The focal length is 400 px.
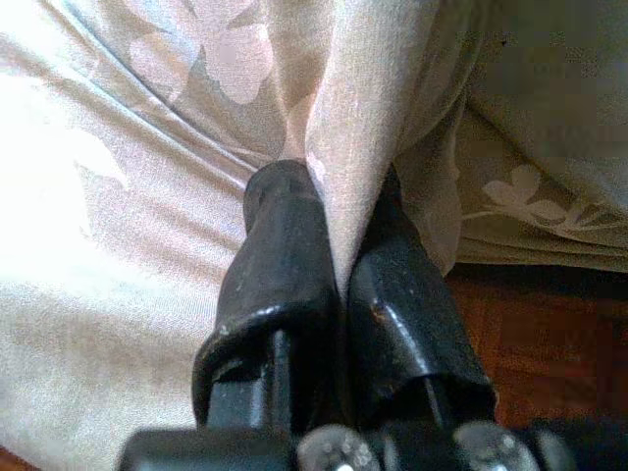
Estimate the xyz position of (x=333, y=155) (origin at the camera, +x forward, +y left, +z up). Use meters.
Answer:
(0.063, -0.003, 0.012)

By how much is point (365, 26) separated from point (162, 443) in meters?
0.068

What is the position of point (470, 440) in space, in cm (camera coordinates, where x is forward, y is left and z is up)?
(6.3, -2.5, -3.4)

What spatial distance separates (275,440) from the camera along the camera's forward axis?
6.0 centimetres

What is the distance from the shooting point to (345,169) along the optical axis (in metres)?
0.062

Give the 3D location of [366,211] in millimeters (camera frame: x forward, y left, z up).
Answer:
(60, -8, 3)

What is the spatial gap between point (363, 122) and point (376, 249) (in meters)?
0.020

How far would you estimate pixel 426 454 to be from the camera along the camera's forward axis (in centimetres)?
6.1

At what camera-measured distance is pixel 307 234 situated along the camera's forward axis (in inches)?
2.31

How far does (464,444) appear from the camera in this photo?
0.063 meters

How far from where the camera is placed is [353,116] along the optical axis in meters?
0.060

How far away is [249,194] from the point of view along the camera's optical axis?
0.264 feet

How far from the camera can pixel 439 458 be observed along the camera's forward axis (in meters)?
0.061

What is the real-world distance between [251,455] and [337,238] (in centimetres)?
3.4

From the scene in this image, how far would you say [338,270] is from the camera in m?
0.060
